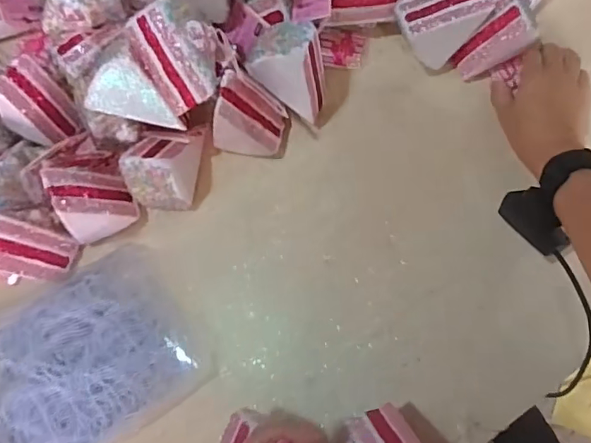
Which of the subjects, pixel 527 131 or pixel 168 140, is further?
pixel 168 140

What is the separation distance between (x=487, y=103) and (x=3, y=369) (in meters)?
0.558

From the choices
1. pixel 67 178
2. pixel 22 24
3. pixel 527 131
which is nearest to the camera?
pixel 527 131

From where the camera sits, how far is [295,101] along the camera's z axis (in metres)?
0.530

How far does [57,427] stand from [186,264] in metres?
0.191

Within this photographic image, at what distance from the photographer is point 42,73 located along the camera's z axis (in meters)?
0.566

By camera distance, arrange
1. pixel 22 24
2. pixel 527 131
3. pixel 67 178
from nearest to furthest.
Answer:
pixel 527 131 < pixel 67 178 < pixel 22 24

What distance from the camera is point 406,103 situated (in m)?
0.552

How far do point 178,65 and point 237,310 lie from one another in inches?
9.50

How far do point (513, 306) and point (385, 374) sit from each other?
0.143 meters

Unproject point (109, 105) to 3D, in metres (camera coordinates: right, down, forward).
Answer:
(-0.166, -0.106, 0.510)

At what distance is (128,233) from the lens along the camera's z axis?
58.4cm

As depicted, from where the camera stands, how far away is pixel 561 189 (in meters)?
0.428

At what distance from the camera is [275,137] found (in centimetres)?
55.1

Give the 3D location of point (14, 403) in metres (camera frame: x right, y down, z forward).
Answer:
(-0.266, 0.178, 0.548)

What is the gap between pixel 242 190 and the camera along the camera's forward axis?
0.569 metres

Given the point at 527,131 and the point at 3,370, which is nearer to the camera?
the point at 527,131

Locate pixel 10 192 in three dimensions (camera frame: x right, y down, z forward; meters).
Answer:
(-0.277, -0.028, 0.568)

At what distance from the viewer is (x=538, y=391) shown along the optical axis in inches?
17.90

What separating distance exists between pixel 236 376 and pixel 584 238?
35.4cm

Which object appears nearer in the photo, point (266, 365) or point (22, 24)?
point (266, 365)

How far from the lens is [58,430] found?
532 millimetres

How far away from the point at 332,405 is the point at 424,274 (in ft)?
0.517
